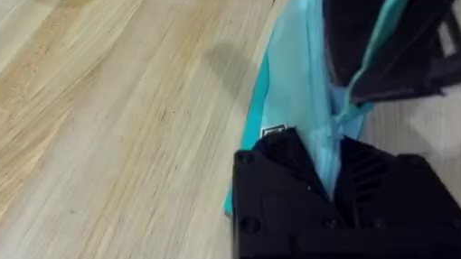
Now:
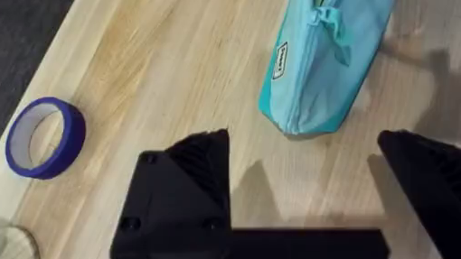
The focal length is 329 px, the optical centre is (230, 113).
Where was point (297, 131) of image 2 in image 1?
hidden
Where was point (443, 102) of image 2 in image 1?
hidden
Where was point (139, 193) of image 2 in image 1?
on the gripper
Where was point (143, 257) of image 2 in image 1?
on the gripper
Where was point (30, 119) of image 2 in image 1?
out of view
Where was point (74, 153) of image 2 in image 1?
out of view
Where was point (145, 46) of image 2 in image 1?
[53, 108]
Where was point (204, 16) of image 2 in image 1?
[144, 78]
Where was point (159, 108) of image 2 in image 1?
[66, 202]
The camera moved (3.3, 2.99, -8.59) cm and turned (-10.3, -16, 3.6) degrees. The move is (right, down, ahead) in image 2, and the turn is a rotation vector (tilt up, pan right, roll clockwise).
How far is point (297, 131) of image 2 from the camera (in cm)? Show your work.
Match in image 1: hidden, so can't triangulate
Estimated depth ≈ 27.5 cm
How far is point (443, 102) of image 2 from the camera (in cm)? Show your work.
Match in image 1: hidden, so can't triangulate
Estimated depth ≈ 27.4 cm
